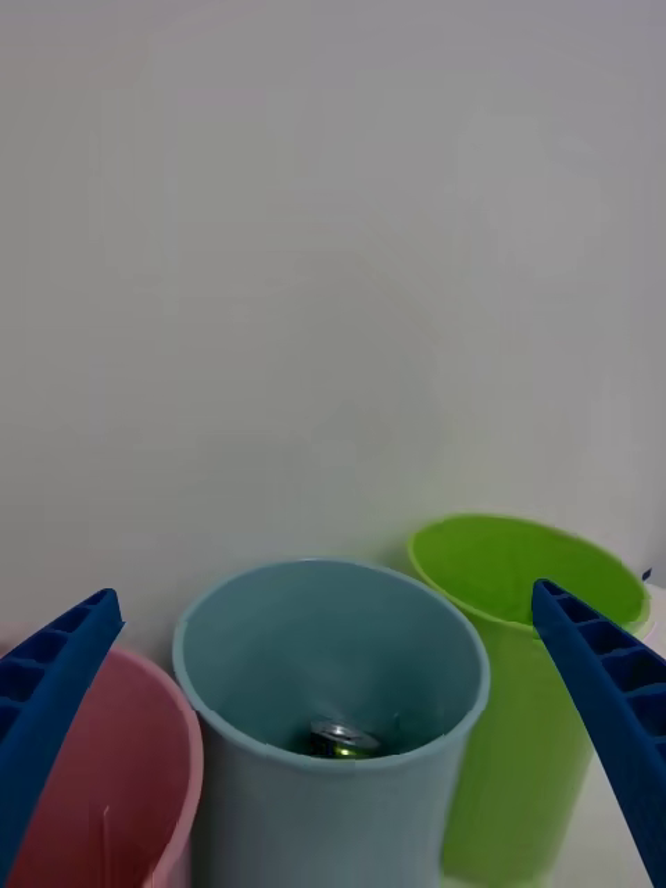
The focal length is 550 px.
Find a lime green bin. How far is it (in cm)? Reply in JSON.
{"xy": [533, 666], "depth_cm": 32.3}
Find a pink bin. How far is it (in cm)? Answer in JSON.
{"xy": [99, 777], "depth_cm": 27.7}
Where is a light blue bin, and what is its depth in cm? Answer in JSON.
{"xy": [333, 722], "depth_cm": 37.9}
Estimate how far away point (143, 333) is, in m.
0.275
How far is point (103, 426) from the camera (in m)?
0.278
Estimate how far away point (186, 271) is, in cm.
27.8
